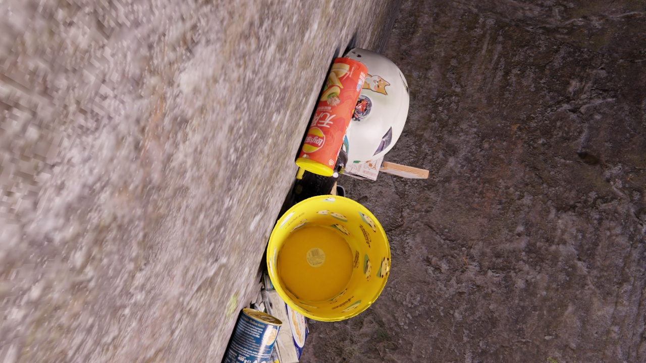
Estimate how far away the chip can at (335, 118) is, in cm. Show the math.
Opposite edges: (341, 57), (301, 178)
True size across the view ≈ 23.5 cm
Size in pixels = √((341 − 301)² + (178 − 57)²) = 127 px
Focal length ≈ 460 px
Distance from the camera = focal length × true size / size in pixels = 460 × 23.5 / 127 = 85.1 cm
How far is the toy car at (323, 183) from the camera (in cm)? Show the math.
Opposite edges: (292, 193), (347, 161)
True size across the view ≈ 12.8 cm
Size in pixels = √((347 − 292)² + (193 − 161)²) = 64 px
Distance from the camera = focal length × true size / size in pixels = 460 × 12.8 / 64 = 92.0 cm
